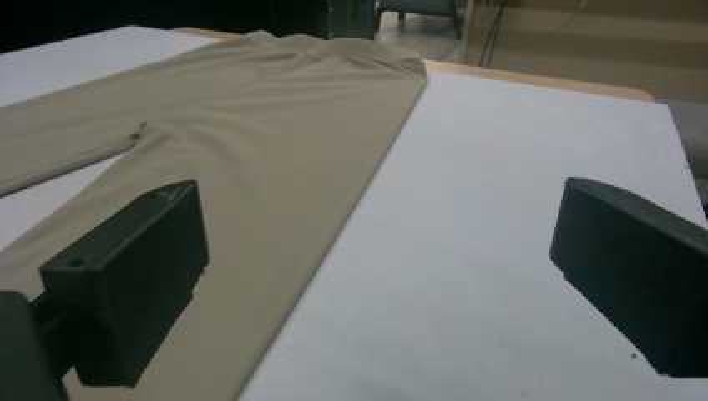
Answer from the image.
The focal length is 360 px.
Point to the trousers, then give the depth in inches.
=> (321, 144), 11 inches
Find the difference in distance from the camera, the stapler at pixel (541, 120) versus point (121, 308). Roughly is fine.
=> I can't spot any stapler.
